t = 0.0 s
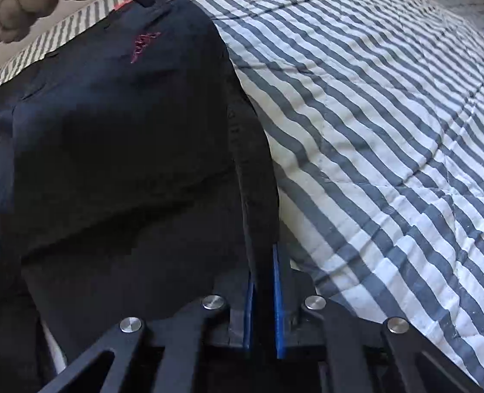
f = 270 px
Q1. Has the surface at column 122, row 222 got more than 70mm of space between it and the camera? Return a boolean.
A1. True

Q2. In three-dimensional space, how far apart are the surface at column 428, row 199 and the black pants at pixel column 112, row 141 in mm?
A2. 220mm

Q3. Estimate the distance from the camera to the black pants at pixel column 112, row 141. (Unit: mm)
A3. 166mm

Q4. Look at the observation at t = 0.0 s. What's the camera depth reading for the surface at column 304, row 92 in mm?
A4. 205mm

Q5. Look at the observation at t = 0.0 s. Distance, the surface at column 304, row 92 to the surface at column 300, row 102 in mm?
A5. 13mm

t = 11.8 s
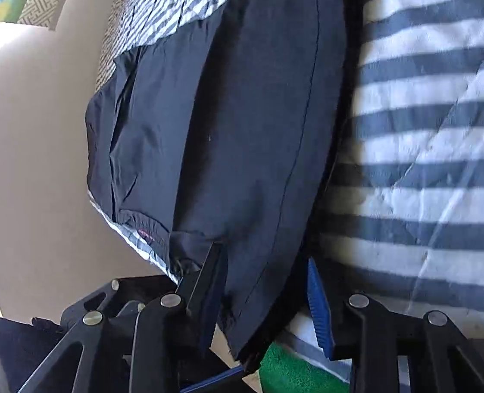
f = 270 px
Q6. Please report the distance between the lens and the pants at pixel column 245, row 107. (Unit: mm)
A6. 141mm

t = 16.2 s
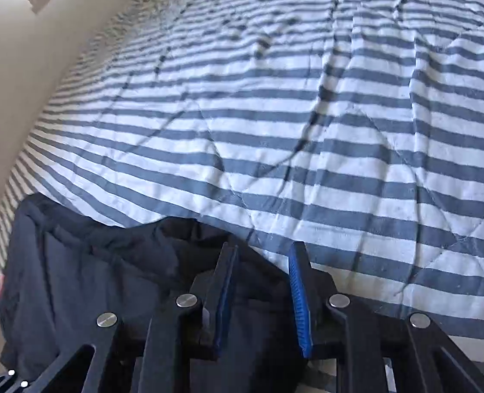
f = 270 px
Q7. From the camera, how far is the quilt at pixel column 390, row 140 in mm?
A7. 146mm

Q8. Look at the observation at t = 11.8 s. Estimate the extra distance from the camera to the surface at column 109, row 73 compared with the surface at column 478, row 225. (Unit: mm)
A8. 505mm

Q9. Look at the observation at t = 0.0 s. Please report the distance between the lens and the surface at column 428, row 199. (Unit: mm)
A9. 152mm

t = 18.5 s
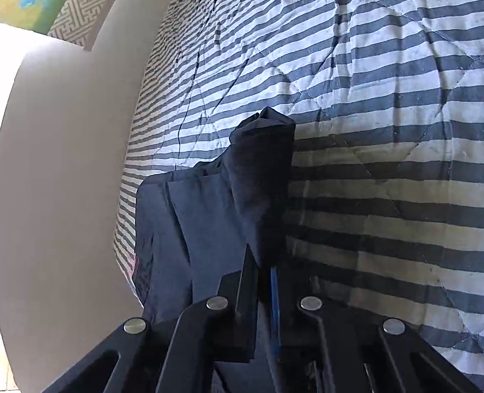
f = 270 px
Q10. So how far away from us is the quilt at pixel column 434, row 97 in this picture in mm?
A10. 111mm

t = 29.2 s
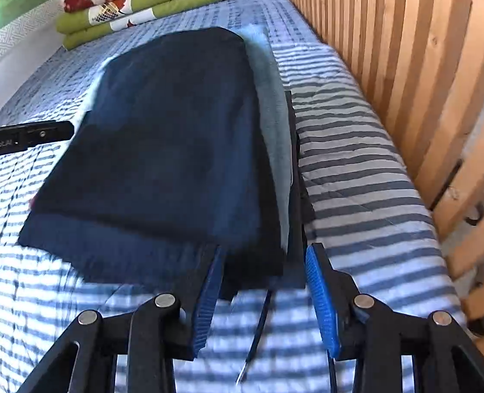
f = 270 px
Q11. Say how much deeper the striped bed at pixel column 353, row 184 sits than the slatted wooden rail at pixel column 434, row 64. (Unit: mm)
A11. 98mm

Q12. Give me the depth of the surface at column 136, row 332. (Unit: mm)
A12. 69mm

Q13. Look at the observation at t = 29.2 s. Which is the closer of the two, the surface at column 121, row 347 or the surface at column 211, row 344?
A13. The surface at column 121, row 347

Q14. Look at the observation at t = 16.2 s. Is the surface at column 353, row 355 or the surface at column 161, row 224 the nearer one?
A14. The surface at column 353, row 355

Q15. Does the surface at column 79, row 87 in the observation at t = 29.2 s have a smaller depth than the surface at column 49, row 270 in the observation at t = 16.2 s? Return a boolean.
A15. False

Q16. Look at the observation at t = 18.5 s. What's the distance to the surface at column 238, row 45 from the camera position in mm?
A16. 295mm

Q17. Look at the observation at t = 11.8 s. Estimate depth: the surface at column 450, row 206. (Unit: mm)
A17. 70mm

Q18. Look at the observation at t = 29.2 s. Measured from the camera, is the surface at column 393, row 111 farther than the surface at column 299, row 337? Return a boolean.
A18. True

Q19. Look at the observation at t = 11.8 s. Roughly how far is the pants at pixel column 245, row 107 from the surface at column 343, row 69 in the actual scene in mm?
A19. 60mm

